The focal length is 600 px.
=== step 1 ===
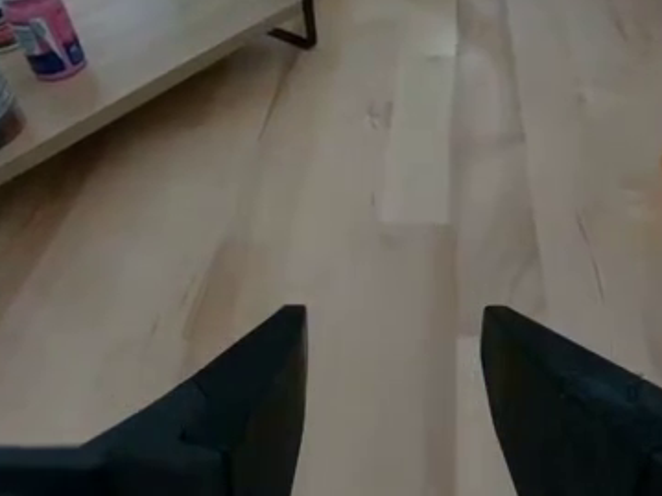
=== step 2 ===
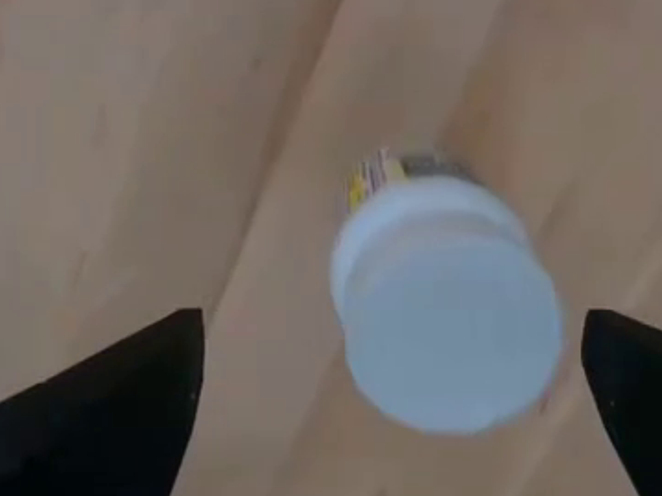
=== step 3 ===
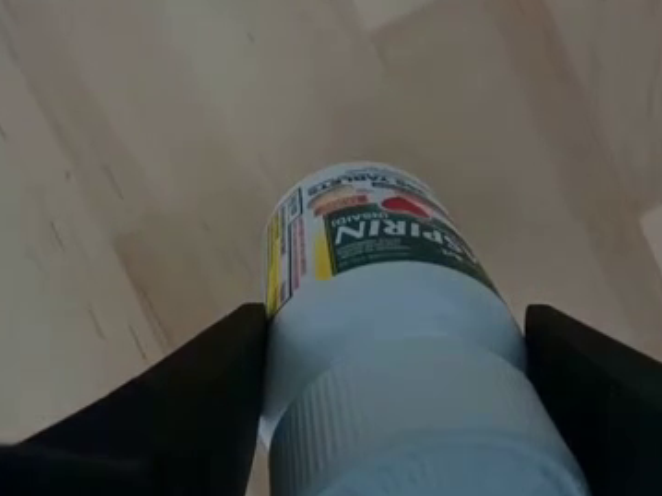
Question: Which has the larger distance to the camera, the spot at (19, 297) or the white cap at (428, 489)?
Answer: The spot at (19, 297).

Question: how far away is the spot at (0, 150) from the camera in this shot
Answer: About 6.7 inches.

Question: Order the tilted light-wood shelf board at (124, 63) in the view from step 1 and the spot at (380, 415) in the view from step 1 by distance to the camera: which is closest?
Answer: Pretty sure it's the spot at (380, 415) in the view from step 1.

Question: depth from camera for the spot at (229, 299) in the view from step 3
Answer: 6.9 inches from the camera.

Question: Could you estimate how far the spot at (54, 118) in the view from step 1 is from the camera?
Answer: The spot at (54, 118) in the view from step 1 sits about 15.2 inches away.

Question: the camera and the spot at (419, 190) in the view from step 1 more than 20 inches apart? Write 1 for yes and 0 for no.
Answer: 0

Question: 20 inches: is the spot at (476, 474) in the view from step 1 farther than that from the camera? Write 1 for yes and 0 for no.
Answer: 0

